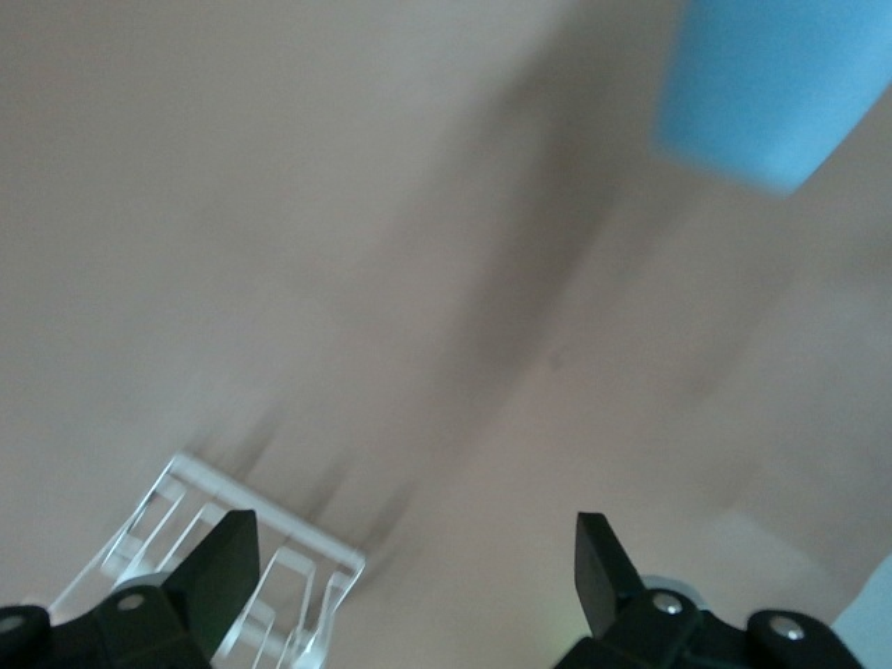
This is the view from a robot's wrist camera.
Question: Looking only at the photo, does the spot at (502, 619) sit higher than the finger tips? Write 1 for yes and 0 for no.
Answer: 0.

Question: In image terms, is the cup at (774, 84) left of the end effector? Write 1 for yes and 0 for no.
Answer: 0

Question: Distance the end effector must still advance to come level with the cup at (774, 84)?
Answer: Roughly 9.4 cm ahead of the tips.

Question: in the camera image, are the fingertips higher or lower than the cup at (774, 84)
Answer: The fingertips are lower in the camera image.

